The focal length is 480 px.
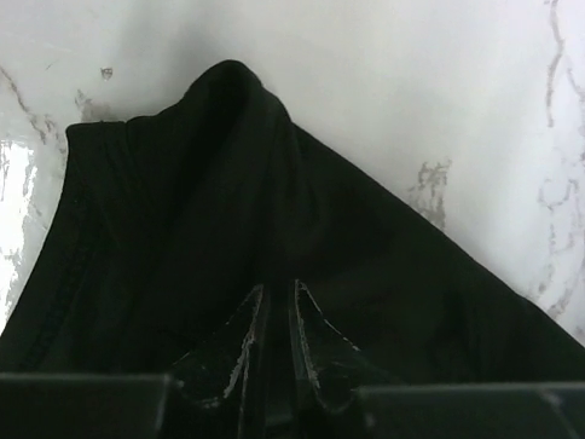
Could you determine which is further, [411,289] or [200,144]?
[411,289]

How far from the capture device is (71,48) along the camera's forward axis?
123 millimetres

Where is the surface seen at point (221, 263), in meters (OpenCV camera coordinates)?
(-0.022, 0.013, 0.145)

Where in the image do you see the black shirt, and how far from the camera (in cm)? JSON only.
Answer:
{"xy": [215, 172], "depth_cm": 13.7}

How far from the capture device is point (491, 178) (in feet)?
0.576

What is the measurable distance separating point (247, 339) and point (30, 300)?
7.4 cm

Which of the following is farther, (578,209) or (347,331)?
(578,209)

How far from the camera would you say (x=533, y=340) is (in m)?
0.198

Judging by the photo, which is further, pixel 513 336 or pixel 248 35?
pixel 513 336

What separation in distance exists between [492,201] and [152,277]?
12.5cm

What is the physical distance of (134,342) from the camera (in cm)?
14.4

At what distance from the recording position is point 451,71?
16.1cm

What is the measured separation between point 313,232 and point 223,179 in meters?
0.035

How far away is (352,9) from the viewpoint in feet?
0.476

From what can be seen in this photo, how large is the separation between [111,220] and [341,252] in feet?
0.238

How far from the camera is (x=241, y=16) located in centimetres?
13.5

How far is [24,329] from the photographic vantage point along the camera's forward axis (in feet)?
0.438

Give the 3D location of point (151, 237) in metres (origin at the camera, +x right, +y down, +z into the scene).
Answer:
(-0.041, 0.005, 0.138)
